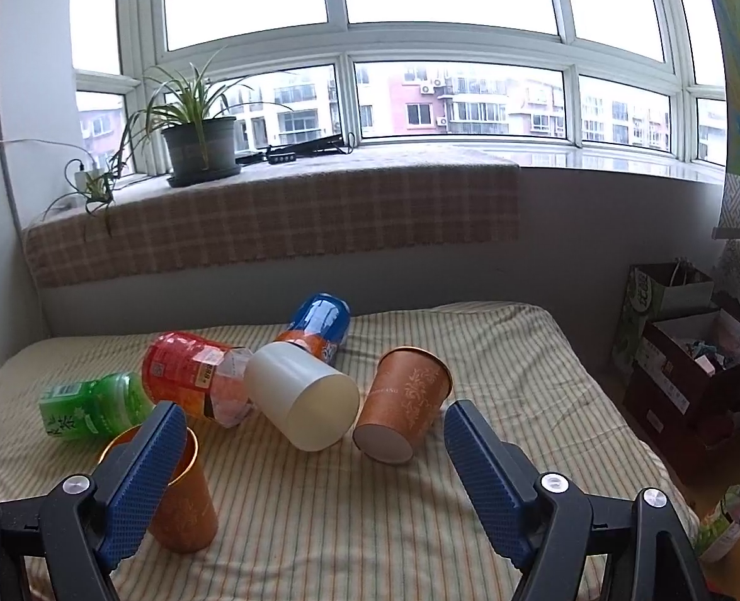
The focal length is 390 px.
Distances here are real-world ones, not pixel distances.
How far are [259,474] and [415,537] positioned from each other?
13.8 centimetres

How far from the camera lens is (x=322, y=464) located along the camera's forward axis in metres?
0.301

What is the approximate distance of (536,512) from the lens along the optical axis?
0.225 ft

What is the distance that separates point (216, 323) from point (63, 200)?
1.631 feet

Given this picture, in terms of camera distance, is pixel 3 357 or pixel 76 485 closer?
pixel 76 485

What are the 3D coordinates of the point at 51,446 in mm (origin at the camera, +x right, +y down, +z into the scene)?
(-333, 160, 288)

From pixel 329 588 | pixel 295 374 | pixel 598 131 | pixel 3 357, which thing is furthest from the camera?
pixel 598 131

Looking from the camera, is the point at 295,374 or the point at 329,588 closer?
the point at 329,588

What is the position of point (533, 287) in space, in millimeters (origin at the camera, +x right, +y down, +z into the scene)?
(297, -24, 658)

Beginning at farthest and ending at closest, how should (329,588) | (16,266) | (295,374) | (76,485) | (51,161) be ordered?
(51,161) → (16,266) → (295,374) → (329,588) → (76,485)

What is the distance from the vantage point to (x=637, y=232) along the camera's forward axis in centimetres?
63.7

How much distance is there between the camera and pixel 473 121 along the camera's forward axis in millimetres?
1267

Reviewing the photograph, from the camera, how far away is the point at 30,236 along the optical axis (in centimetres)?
52.5

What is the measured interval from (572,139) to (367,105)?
2.644 feet

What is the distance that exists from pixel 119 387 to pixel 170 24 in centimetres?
133.5

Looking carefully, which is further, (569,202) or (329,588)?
(569,202)

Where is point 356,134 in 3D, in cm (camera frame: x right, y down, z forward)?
(-3.5, -55.6, 122.4)

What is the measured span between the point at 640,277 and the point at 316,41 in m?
1.150

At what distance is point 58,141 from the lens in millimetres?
616

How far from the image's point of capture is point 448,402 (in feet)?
1.188

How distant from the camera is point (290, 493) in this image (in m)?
0.272

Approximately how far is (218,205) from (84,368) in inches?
12.62

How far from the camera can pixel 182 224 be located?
22.09 inches
